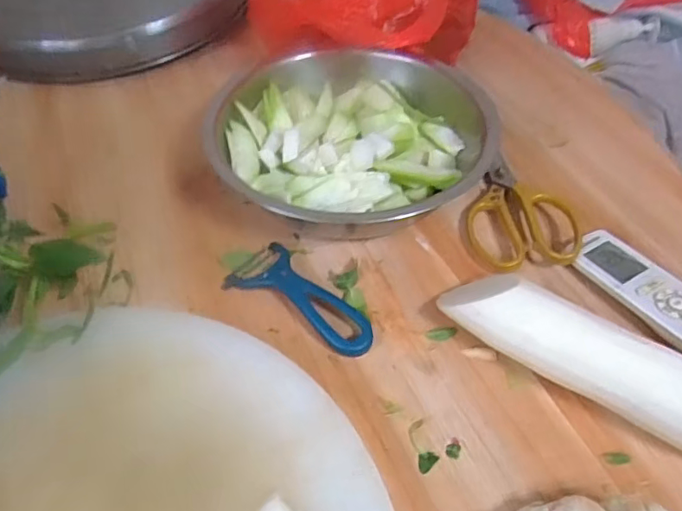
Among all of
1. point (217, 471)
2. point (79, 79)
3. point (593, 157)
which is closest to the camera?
point (217, 471)

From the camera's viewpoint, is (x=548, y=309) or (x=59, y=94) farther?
(x=59, y=94)

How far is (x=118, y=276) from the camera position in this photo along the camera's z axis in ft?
1.648

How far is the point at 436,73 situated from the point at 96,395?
44.0 cm

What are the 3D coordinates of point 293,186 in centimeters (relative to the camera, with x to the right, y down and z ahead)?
(-4.5, -6.5, 51.8)

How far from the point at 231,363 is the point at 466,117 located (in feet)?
1.117

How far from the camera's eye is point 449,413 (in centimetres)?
42.0

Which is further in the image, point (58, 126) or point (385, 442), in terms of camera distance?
point (58, 126)

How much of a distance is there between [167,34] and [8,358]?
0.468 m

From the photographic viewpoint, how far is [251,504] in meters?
0.343

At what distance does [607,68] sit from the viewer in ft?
3.043

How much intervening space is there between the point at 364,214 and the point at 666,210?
0.308m

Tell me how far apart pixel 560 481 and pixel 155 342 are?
30.5 cm

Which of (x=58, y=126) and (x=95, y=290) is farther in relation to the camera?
(x=58, y=126)

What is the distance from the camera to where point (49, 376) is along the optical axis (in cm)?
39.5

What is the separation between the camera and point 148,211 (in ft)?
1.822

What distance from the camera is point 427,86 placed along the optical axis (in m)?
0.596

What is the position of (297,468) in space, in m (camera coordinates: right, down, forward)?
(-0.028, 0.139, 0.359)

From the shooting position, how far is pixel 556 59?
2.387 ft

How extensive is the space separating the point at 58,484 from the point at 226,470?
0.110m

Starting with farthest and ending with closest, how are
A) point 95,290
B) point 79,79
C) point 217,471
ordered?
point 79,79
point 95,290
point 217,471

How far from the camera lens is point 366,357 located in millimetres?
451

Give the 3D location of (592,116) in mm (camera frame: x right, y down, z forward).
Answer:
(292, -163, 656)
